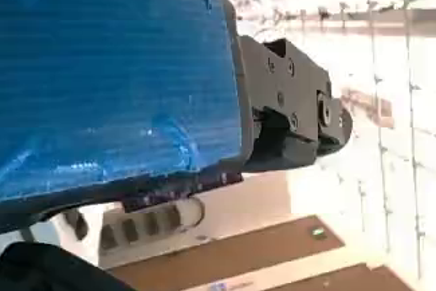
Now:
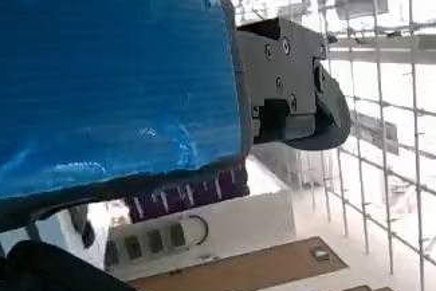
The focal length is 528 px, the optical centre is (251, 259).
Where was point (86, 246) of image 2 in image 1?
[80, 238]
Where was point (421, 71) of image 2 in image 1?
[416, 46]
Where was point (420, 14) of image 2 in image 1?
out of view
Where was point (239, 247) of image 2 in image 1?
[235, 228]
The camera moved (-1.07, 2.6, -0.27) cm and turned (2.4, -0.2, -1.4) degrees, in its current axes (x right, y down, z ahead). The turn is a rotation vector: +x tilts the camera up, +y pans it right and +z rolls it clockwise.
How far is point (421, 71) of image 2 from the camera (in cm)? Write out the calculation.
Match in image 1: (416, 46)
Lens distortion: small
Corrected for the turn = (416, 46) rotated by (-2.4, 0.2, 1.4) degrees = (420, 75)
Disparity in y = 75 - 71 = 4 px, too small to triangulate
Depth ≈ 374.1 cm
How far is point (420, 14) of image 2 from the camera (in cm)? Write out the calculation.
Match in image 1: out of view, so can't triangulate
Depth ≈ 359.2 cm
